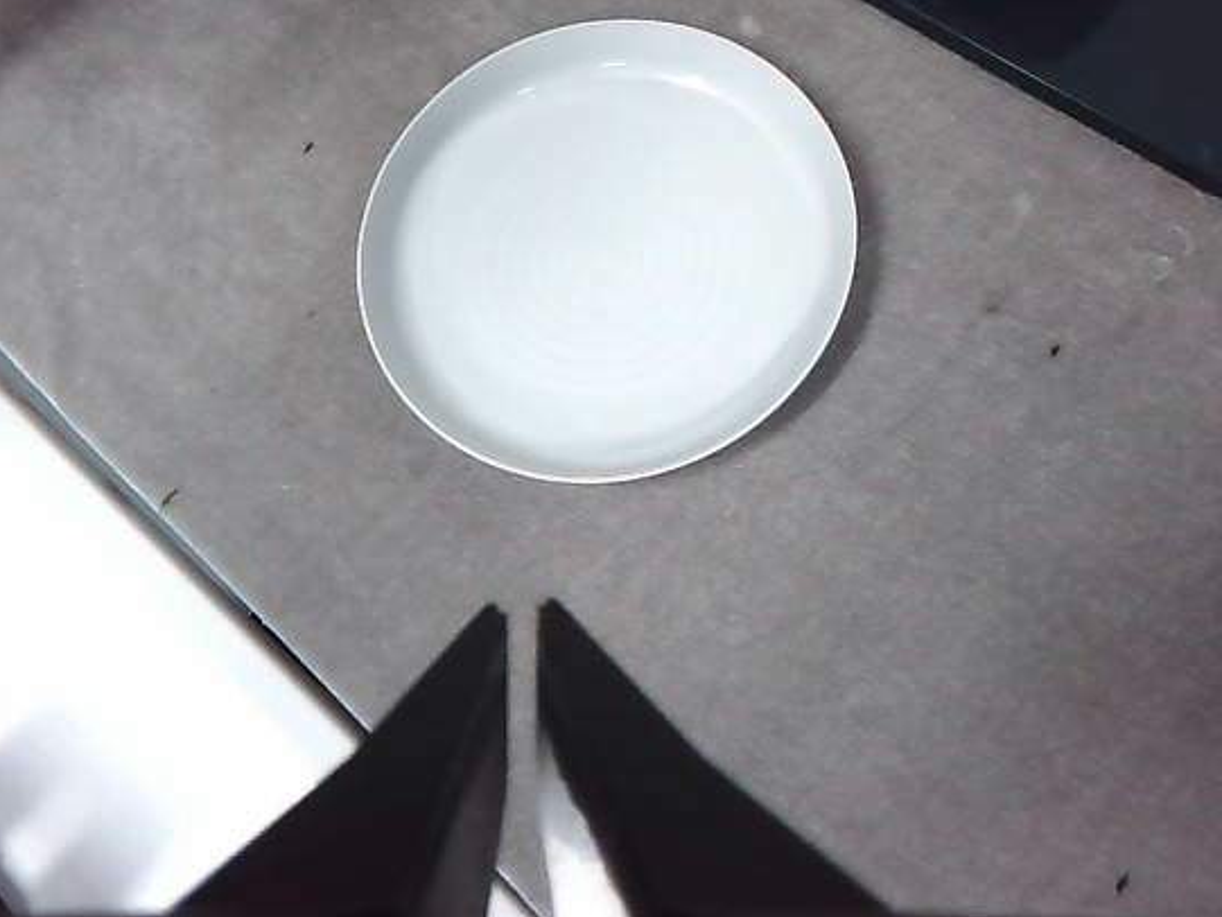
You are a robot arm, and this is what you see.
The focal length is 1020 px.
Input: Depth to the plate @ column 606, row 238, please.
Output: 0.394 m
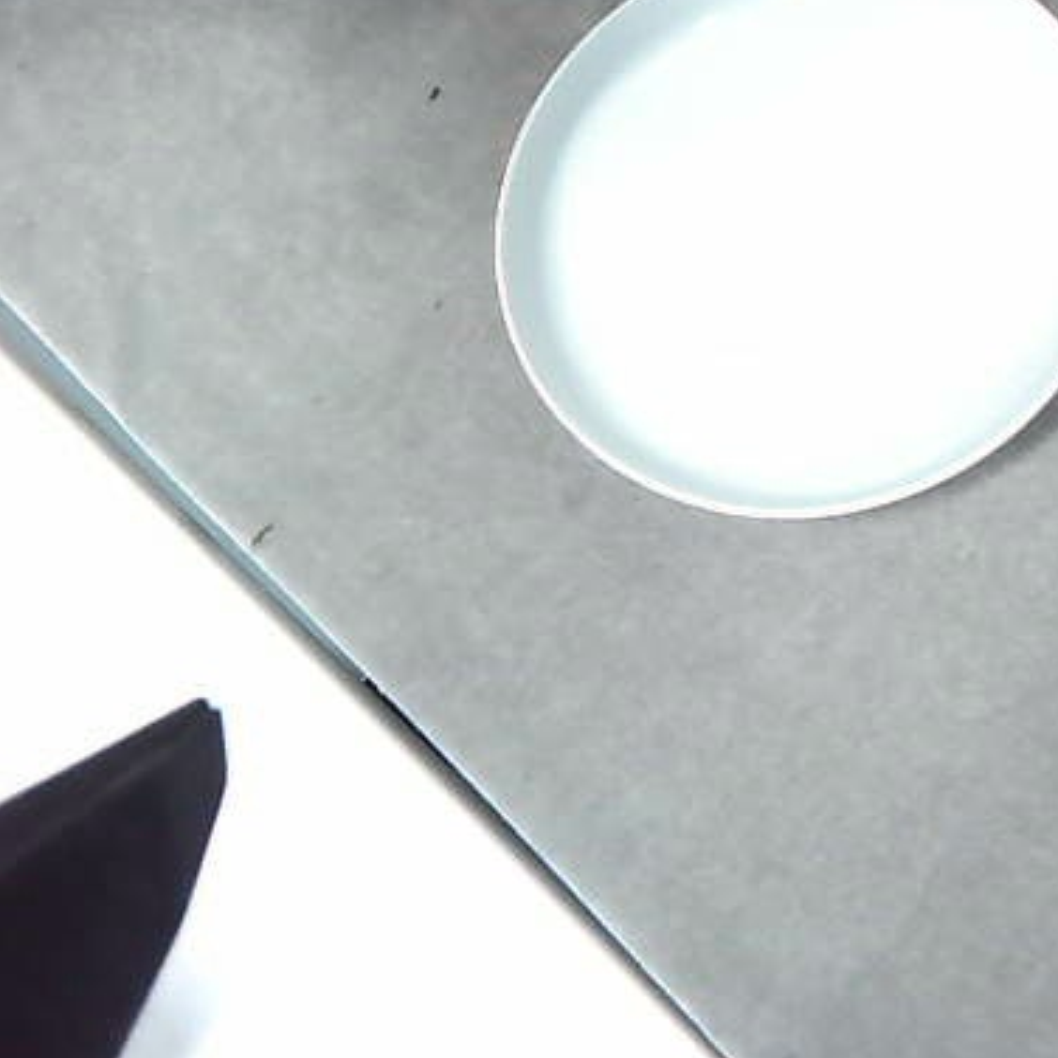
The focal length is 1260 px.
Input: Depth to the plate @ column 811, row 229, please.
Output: 0.388 m
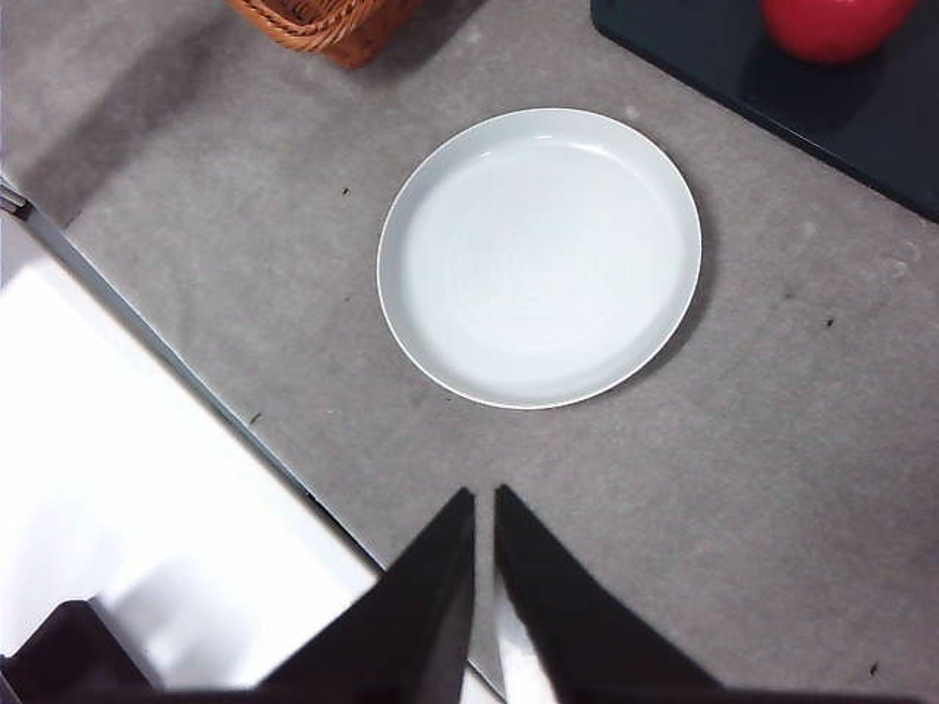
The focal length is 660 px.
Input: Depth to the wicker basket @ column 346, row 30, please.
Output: 0.401 m
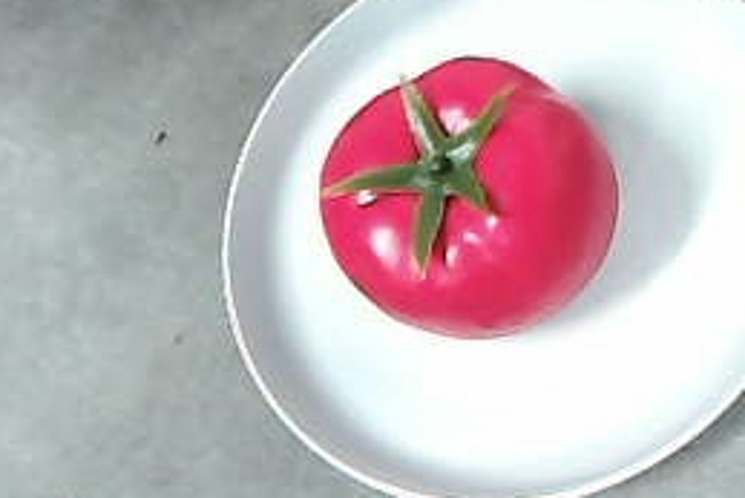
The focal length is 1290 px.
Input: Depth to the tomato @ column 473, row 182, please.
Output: 0.344 m
